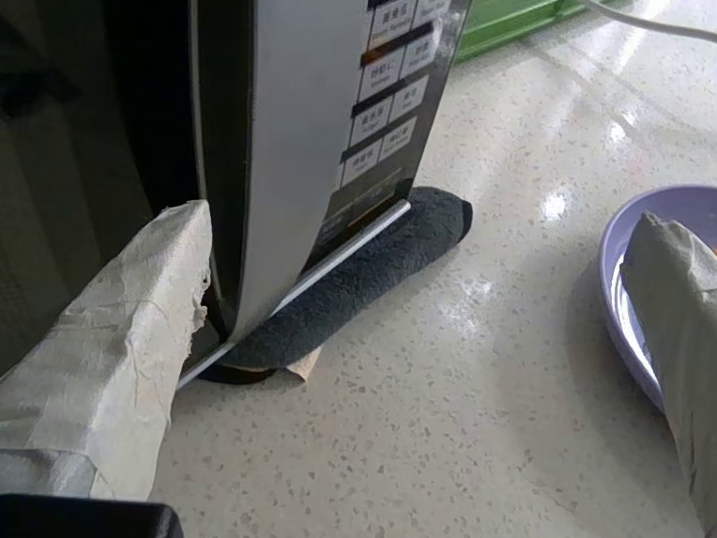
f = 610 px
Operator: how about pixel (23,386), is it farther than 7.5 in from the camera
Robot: no
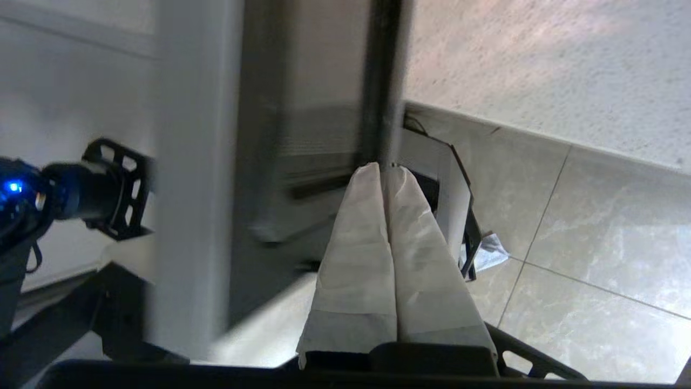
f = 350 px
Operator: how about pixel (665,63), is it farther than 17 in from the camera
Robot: no
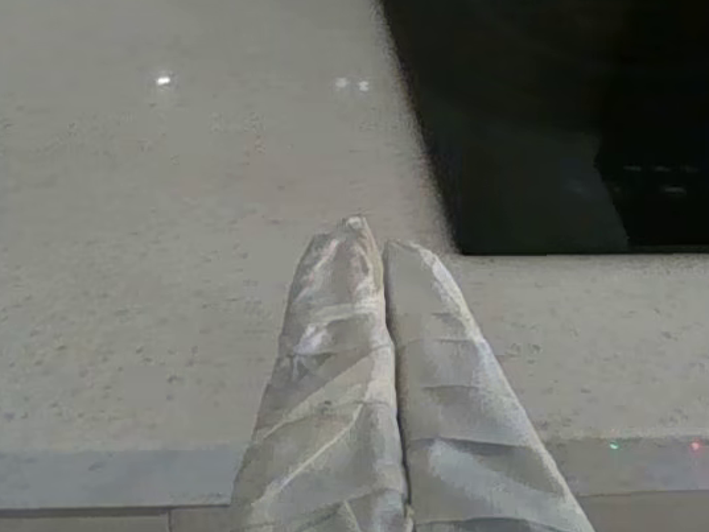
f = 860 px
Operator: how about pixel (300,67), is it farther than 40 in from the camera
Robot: no
